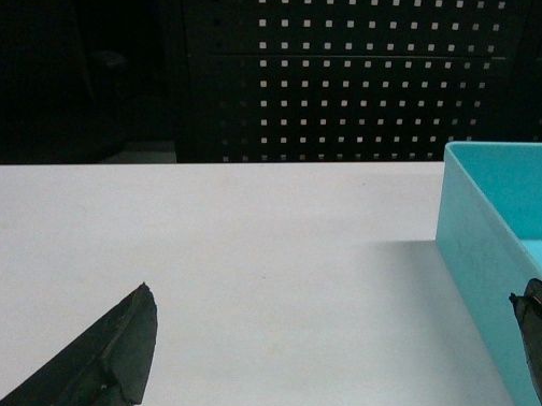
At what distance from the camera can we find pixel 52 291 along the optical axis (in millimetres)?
383

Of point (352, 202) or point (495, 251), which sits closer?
point (495, 251)

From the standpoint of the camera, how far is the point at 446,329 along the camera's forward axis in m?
0.330

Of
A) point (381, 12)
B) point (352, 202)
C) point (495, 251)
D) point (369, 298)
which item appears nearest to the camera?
point (495, 251)

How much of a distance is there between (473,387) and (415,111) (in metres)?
0.601

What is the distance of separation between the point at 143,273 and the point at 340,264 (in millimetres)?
178

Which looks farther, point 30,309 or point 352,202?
point 352,202

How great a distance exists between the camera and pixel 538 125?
80.2 cm

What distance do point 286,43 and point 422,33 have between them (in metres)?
0.232

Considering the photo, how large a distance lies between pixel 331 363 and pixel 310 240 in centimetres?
14.7

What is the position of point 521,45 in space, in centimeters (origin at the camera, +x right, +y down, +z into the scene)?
(43.9, -27.8, 73.1)

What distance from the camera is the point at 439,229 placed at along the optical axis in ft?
1.343

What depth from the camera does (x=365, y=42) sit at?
0.733 meters

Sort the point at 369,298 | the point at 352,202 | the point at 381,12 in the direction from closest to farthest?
the point at 369,298
the point at 352,202
the point at 381,12

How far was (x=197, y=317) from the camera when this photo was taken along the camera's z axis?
0.349 meters

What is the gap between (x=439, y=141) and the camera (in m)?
0.821

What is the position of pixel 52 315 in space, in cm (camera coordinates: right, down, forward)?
(-17.5, 9.1, 36.0)

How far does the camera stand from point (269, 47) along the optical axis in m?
0.737

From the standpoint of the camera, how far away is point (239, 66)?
0.754m

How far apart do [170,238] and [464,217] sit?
10.82 inches

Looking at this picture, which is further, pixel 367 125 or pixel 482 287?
pixel 367 125

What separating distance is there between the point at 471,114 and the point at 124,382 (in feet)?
2.765

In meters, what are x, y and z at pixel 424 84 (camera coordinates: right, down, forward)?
(0.277, -0.216, 0.768)
